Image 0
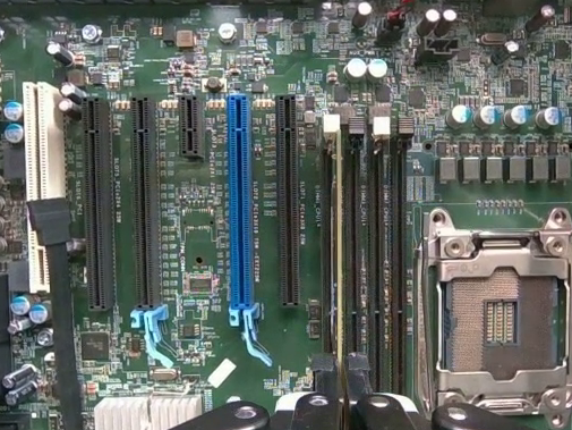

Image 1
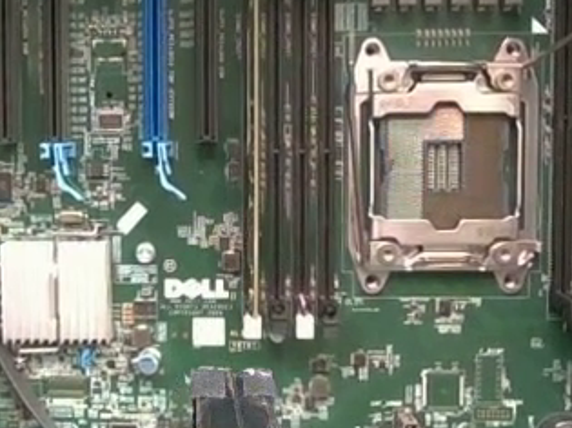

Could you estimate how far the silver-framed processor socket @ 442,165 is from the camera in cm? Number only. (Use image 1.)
30.2
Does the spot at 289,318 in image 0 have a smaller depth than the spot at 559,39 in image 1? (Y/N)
Y
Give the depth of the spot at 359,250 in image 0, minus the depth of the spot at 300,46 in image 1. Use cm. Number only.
-9.5
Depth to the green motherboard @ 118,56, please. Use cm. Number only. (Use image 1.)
28.9
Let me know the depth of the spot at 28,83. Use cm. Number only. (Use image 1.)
28.6
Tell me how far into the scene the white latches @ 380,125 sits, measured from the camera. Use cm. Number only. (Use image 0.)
18.1
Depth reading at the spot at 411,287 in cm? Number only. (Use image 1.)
30.9
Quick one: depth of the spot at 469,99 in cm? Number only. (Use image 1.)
29.7
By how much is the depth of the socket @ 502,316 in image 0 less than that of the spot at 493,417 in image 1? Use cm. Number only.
12.0
